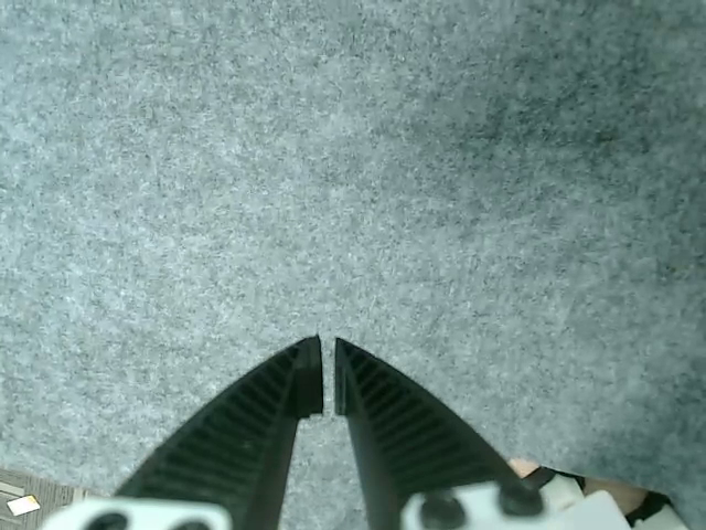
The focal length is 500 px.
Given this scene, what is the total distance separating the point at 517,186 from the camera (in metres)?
0.209

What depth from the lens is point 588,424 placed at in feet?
0.757

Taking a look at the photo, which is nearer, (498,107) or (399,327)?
(498,107)

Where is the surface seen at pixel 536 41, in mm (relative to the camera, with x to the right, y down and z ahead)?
(72, -87, 193)

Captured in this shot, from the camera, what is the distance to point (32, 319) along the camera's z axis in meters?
0.247

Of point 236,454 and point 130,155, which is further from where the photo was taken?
point 130,155

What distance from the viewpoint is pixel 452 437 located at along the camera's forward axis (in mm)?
93

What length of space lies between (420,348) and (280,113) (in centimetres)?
12.2

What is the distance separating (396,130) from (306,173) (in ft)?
0.139

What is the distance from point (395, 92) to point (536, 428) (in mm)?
165

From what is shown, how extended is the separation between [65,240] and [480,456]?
0.717 ft

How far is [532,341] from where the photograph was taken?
0.226m

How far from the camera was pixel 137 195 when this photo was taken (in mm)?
225

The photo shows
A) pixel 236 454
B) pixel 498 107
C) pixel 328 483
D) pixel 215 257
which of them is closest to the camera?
pixel 236 454

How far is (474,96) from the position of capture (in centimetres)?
20.0

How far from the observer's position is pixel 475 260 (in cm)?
21.9

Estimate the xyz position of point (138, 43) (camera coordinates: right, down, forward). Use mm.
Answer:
(-88, -92, 207)

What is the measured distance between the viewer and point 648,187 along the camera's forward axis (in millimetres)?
204

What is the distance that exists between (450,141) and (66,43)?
16.6 cm

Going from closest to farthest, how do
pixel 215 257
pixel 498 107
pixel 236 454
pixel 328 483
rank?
pixel 236 454 → pixel 498 107 → pixel 215 257 → pixel 328 483

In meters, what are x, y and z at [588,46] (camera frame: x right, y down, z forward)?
(0.091, -0.084, 0.192)

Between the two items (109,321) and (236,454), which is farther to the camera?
(109,321)

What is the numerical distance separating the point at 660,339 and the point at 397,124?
149mm
